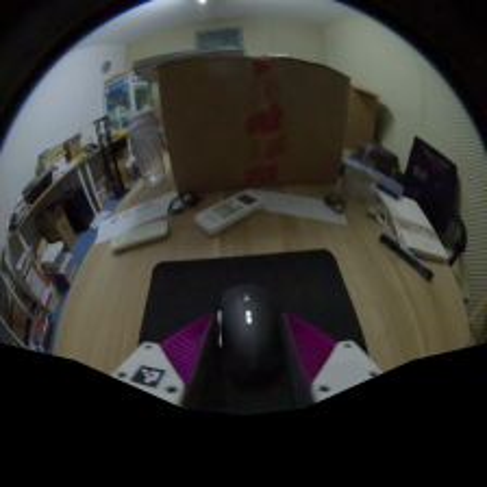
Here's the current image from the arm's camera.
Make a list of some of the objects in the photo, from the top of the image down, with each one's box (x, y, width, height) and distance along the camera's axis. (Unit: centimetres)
cardboard box: [159, 57, 191, 136], 31.1 cm
cardboard box: [344, 85, 34, 65], 128.9 cm
clear plastic container: [128, 109, 37, 78], 37.7 cm
clear plastic container: [341, 165, 35, 39], 37.2 cm
white paper sheet: [252, 189, 96, 37], 37.8 cm
white remote control: [196, 191, 67, 44], 32.7 cm
white paper sheet: [96, 191, 82, 53], 38.5 cm
white remote control: [111, 220, 56, 32], 30.3 cm
black mouse pad: [139, 250, 228, 102], 22.5 cm

